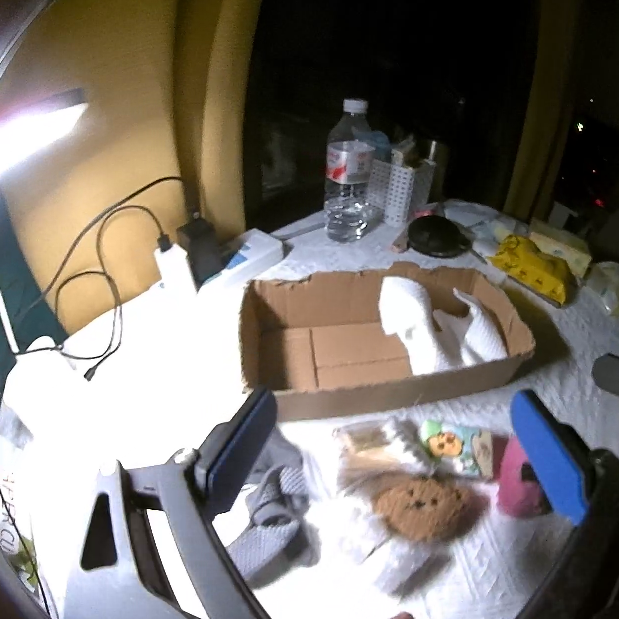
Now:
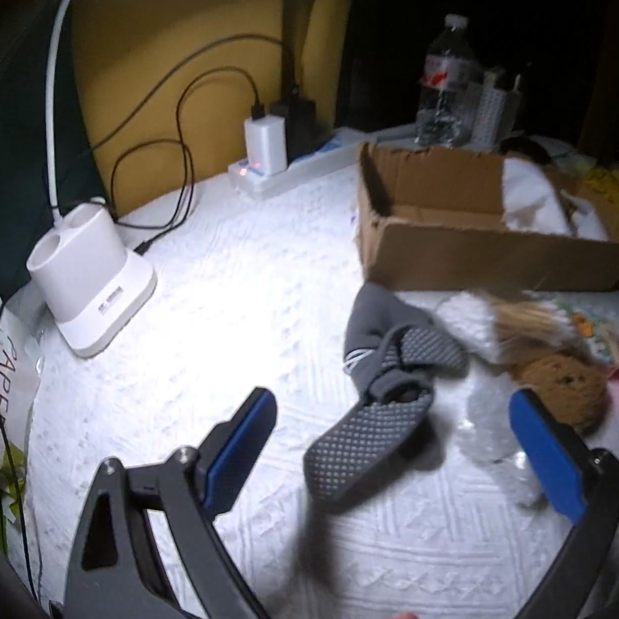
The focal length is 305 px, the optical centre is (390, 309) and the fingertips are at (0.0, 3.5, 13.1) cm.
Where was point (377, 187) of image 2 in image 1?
[268, 317]
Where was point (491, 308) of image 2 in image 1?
[343, 456]
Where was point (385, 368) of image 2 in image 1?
[261, 503]
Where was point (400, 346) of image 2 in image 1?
[278, 480]
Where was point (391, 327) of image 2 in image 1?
[270, 466]
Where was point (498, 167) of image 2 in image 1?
[378, 288]
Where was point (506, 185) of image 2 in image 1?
[382, 311]
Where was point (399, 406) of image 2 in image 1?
[275, 528]
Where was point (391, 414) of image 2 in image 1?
[271, 533]
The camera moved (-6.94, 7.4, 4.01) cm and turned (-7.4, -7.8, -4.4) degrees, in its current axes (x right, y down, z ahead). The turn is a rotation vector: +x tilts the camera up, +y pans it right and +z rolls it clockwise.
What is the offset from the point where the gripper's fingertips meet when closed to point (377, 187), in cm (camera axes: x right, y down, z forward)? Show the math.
Same point in image 1: (268, 317)
Lens distortion: too large to triangulate
Depth ≈ 27.0 cm
Right of the camera ≈ -1.2 cm
Down from the camera ≈ -11.4 cm
Offset = (right, down, depth) - fingertips = (-1.2, -11.4, 27.0) - (0.0, 3.5, 13.1) = (-1.2, -14.9, 13.9) cm
Between the fingers? no
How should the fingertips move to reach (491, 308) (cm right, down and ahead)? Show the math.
Same point in image 1: (343, 456)
Lens distortion: too large to triangulate
Depth ≈ 16.1 cm
Right of the camera ≈ 5.5 cm
Down from the camera ≈ 0.0 cm
Offset = (right, down, depth) - fingertips = (5.5, 0.0, 16.1) - (0.0, 3.5, 13.1) = (5.5, -3.5, 3.0) cm
Between the fingers? no
